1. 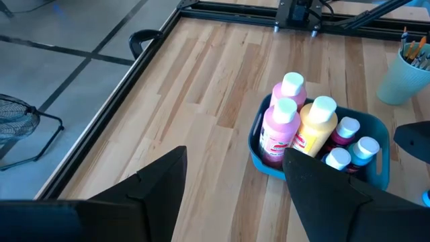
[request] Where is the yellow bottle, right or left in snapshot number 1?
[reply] Right
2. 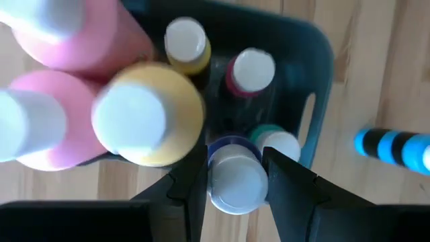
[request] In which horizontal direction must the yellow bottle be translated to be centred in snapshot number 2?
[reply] Right
